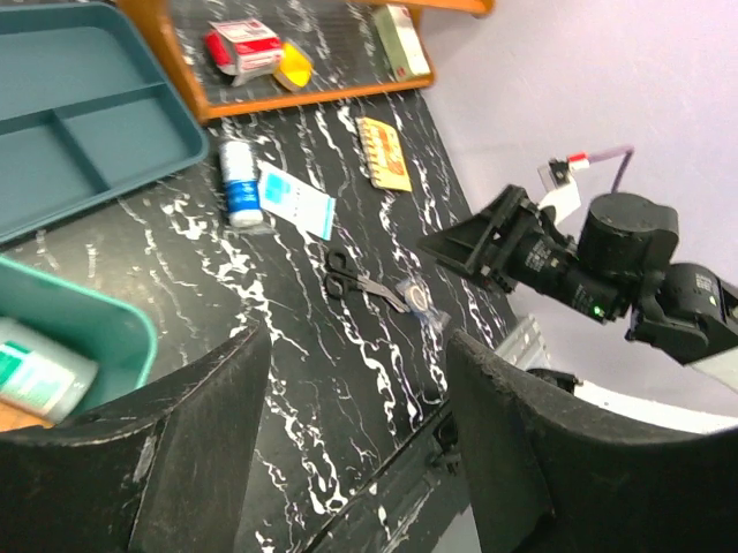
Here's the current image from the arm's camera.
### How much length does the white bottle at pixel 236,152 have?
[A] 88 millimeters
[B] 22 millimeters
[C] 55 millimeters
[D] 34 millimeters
[A]

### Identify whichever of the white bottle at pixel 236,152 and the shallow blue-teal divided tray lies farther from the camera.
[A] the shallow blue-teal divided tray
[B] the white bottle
[B]

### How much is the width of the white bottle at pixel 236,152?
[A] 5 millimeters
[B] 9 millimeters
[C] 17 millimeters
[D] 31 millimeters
[D]

